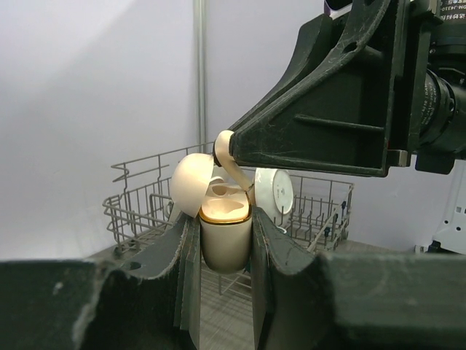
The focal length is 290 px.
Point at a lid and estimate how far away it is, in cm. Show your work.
Location: (191, 176)
Edges: (180, 209), (201, 153)
Apparent span = √((201 - 180)² + (209 - 153)²) = 60 px
True span ≈ 2.4 cm
Depth = focal length × true span / apparent span = 290 × 2.4 / 60 = 11.6 cm
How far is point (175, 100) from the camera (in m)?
0.94
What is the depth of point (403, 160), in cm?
14.9
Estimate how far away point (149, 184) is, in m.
0.87
